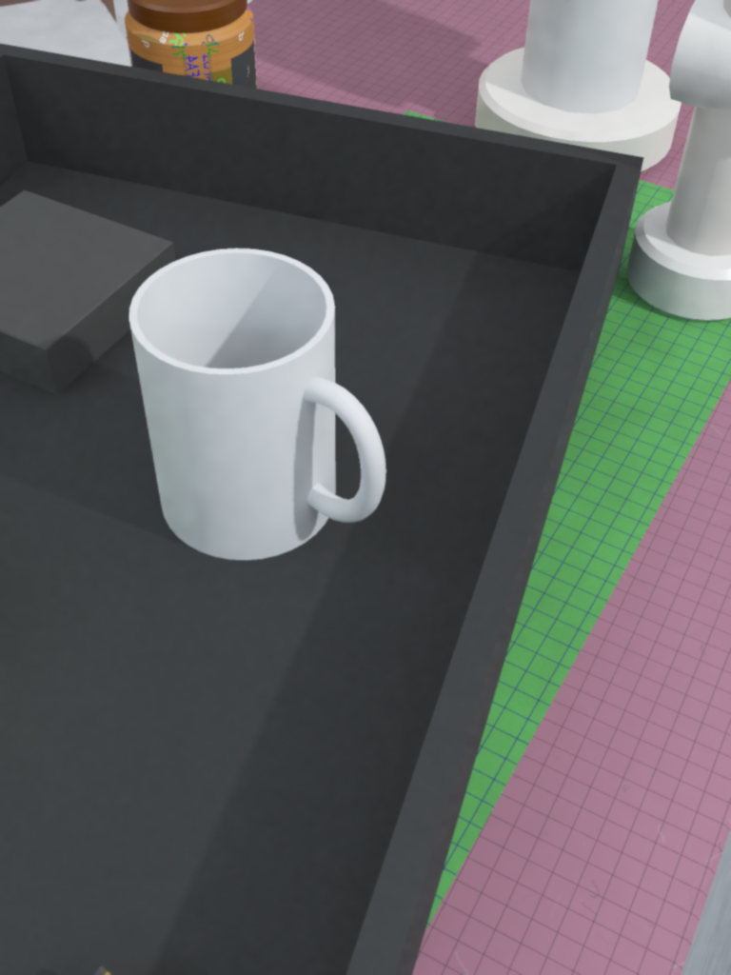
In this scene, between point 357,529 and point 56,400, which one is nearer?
point 357,529

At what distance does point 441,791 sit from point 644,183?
509 mm

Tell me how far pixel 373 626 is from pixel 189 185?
1.163 ft

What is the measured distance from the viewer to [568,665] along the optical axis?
0.466 m

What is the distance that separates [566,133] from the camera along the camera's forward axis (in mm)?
704

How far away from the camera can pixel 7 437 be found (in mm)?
550

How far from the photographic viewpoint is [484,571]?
403mm

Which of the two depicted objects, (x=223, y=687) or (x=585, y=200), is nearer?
(x=223, y=687)

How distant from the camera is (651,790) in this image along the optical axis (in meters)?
0.428

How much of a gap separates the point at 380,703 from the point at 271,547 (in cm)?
9.0

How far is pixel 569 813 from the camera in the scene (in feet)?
1.380

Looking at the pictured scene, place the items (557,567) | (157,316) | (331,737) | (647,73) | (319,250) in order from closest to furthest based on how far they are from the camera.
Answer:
(331,737)
(157,316)
(557,567)
(319,250)
(647,73)

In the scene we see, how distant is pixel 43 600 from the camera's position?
1.579ft

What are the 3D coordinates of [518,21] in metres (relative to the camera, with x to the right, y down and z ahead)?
(0.123, -0.375, 0.895)

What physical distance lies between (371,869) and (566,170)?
15.41 inches

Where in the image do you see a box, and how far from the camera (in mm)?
(67, 287), 584 mm

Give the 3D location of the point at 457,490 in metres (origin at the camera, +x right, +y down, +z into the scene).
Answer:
(0.044, 0.002, 0.530)

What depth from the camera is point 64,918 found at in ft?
1.267
